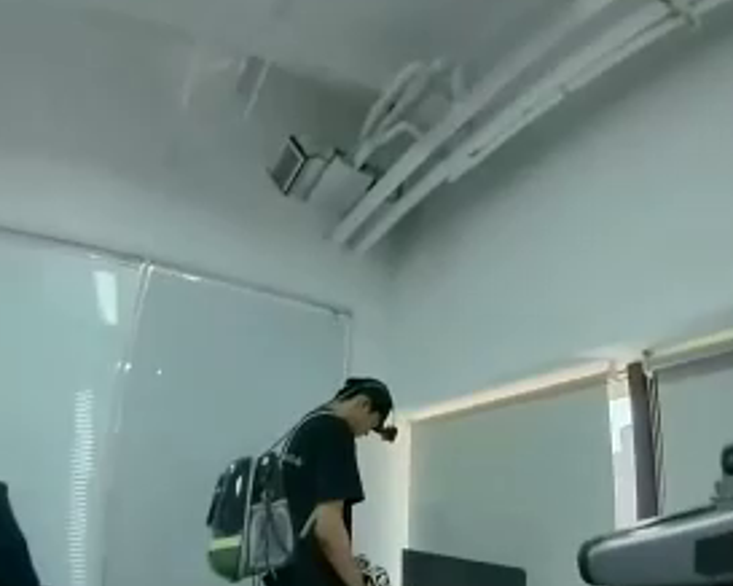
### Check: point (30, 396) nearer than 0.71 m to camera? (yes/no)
No.

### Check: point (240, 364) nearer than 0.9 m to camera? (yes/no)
No.

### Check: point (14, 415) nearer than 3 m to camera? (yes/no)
Yes.

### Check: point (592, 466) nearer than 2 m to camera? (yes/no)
Yes.

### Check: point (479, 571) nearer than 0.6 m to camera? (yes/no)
No.

